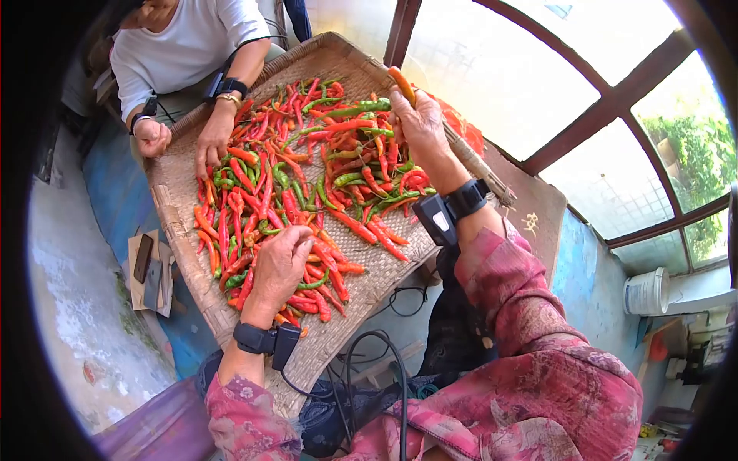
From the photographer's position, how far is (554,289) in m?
0.92

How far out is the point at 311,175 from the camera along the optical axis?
1.519 ft

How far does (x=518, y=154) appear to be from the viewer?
1.00 metres

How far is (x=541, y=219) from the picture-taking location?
3.244ft

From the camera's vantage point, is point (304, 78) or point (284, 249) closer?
point (284, 249)

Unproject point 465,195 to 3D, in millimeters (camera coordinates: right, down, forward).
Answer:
(94, -49, 274)

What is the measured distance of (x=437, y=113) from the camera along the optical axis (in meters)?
0.27

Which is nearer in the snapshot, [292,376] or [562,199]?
[292,376]

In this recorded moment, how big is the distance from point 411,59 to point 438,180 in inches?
32.73

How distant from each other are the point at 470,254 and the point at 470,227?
0.04 m

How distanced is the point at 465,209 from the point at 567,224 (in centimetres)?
119.5

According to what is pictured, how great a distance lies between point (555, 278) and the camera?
3.065 feet

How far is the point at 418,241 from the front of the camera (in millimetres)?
454

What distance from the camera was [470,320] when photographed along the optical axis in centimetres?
35.6

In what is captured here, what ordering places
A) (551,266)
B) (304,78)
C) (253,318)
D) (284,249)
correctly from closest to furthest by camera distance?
(253,318)
(284,249)
(304,78)
(551,266)

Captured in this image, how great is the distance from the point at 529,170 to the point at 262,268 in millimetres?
1239

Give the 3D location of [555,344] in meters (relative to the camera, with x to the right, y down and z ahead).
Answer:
(0.166, 0.108, 0.172)

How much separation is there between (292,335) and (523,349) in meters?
0.28

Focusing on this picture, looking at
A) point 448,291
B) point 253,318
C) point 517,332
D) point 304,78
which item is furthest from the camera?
point 304,78

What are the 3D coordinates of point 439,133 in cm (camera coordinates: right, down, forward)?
(6.3, -12.6, 26.7)

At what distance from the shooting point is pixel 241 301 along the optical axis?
295mm

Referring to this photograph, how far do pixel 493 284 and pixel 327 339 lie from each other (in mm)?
272

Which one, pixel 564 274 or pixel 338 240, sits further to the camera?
pixel 564 274
